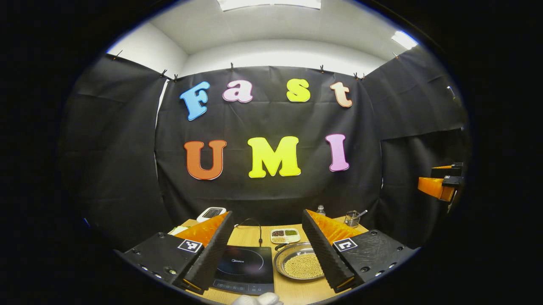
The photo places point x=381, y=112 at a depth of 75 centimeters.
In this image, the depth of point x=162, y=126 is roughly 83 centimeters.
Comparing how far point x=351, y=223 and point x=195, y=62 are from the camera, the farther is point x=195, y=62.
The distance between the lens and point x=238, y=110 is 89 centimeters.
